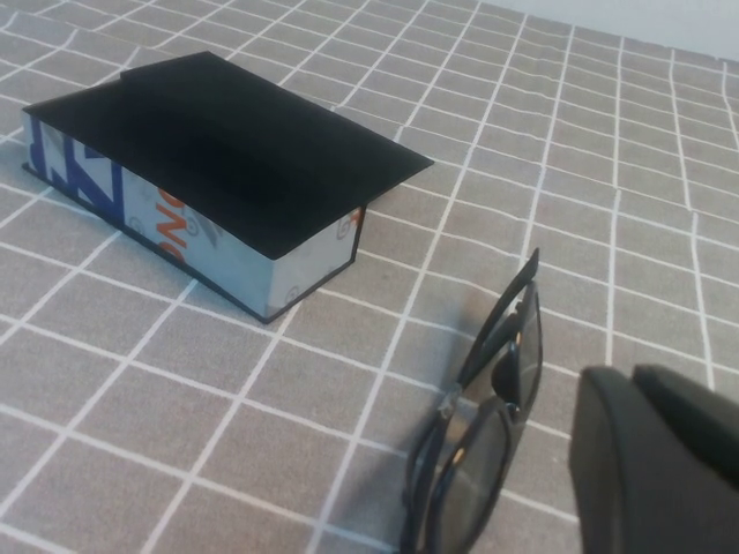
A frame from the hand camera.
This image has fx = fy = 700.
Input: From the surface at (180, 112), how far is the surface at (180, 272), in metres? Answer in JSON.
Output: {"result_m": 0.089}
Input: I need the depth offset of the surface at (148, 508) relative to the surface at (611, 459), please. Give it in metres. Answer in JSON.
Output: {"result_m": 0.157}
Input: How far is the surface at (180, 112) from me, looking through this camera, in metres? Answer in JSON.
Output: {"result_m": 0.376}
